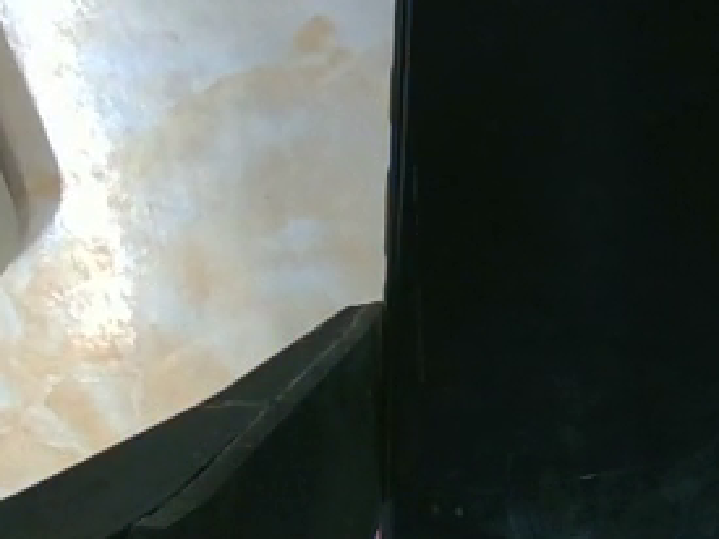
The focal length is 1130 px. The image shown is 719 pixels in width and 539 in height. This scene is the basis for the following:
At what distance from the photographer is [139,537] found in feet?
0.279

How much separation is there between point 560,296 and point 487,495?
28 millimetres

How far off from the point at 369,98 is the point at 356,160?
0.011 m

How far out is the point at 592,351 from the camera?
0.131 m

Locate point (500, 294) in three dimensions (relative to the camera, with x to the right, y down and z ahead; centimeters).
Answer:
(1.6, 0.3, 13.0)

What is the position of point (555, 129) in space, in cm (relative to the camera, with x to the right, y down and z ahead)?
(2.1, -1.5, 12.1)

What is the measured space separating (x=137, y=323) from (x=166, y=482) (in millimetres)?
107

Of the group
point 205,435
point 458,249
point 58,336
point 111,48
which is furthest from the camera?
point 58,336

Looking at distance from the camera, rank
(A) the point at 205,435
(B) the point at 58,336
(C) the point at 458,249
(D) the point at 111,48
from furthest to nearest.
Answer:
1. (B) the point at 58,336
2. (D) the point at 111,48
3. (C) the point at 458,249
4. (A) the point at 205,435

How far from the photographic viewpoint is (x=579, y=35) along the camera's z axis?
0.117m

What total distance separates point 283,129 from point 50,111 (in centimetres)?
3.4

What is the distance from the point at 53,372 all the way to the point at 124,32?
0.061 m

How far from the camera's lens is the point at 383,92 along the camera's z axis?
17.7cm

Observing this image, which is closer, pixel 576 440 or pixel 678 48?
pixel 678 48

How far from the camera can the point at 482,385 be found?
13.5 cm

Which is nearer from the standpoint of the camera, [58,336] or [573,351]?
[573,351]

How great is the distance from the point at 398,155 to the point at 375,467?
0.039 m

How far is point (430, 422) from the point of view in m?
0.138

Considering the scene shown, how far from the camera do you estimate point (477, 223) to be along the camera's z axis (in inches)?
5.01

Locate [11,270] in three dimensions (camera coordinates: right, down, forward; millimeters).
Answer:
(-53, 0, 200)

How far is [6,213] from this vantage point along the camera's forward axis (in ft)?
0.617

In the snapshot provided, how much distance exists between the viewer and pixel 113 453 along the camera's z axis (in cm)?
10.6
